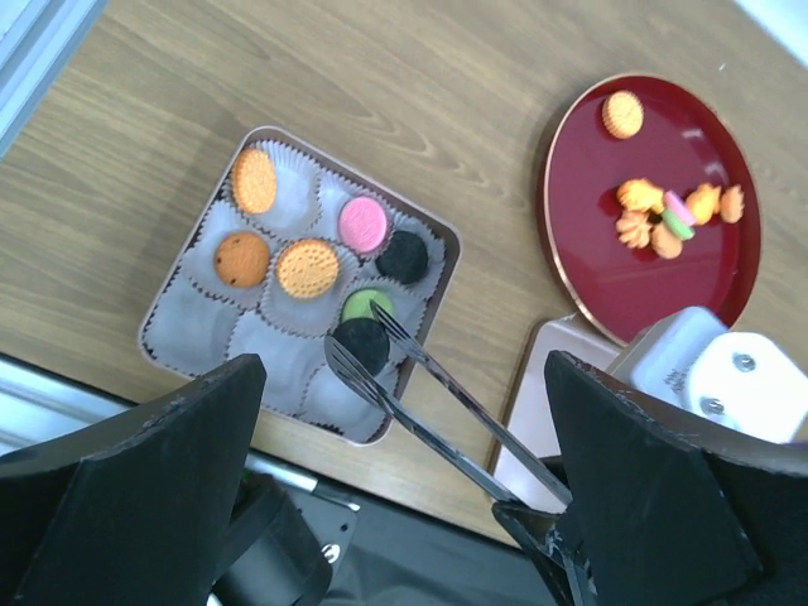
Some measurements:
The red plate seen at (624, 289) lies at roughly 0.514 meters from the camera.
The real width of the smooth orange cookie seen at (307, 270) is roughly 0.047 meters.
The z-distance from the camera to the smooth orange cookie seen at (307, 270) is 0.377 meters.
